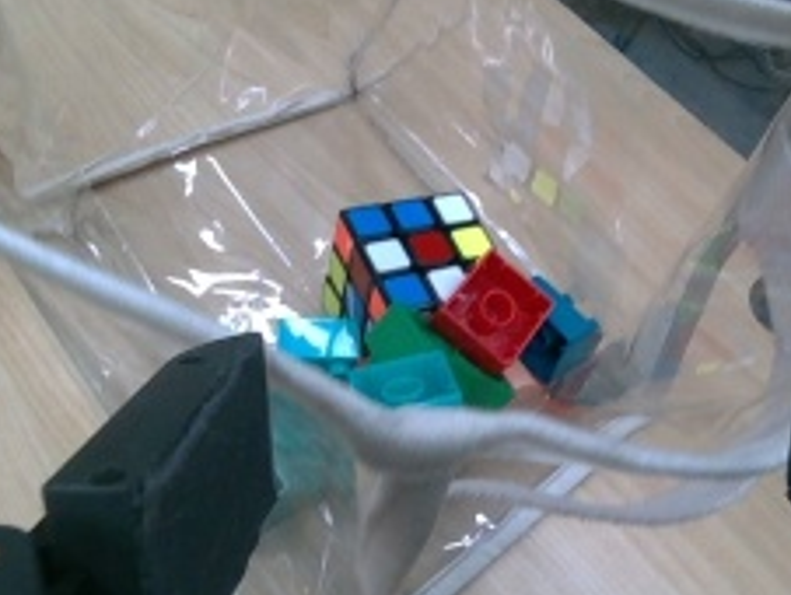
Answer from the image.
What would you say the width of the puzzle cube at [411, 243] is?
A) 7 cm B) 4 cm
A
